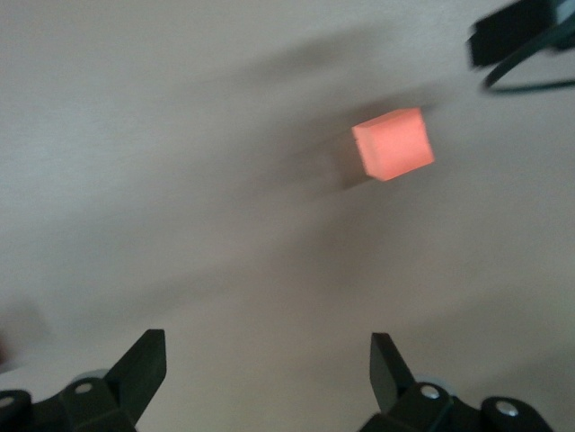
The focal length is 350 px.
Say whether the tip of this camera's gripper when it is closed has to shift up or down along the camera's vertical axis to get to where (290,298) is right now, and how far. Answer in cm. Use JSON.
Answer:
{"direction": "down", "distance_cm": 4.4}

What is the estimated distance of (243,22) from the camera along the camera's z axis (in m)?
0.382

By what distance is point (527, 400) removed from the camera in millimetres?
555

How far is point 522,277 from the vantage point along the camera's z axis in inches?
19.53

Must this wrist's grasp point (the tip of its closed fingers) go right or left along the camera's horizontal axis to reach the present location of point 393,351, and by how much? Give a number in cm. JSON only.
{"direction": "right", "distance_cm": 5.0}

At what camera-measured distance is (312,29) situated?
0.390 meters

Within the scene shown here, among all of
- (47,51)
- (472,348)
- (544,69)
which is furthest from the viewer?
(472,348)

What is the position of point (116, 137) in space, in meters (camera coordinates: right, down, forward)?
(-0.202, -0.096, 0.401)

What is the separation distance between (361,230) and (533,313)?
0.301 metres

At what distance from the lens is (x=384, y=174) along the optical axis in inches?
15.04

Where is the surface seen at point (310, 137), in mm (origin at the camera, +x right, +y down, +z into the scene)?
(24, -100, 421)

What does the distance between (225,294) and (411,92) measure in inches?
13.62

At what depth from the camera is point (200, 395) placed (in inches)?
19.76

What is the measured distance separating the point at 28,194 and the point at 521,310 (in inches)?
26.79

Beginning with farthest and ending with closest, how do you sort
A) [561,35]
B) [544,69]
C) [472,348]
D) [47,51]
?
1. [472,348]
2. [544,69]
3. [47,51]
4. [561,35]

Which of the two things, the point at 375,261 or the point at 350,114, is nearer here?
the point at 350,114

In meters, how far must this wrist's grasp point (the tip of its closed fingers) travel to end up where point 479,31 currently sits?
0.283

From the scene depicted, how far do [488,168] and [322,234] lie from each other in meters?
0.232

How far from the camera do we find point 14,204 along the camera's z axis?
1.346 ft

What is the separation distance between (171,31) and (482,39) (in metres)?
0.307

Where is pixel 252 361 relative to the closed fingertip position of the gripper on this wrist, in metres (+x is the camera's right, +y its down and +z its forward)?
(-0.044, 0.139, 0.330)

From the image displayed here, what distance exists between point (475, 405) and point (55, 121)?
708mm

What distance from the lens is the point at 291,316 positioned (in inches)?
18.94

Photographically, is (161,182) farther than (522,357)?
No

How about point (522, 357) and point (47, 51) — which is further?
point (522, 357)

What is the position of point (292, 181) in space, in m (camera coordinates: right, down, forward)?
(0.003, -0.048, 0.433)

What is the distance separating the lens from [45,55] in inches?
14.68
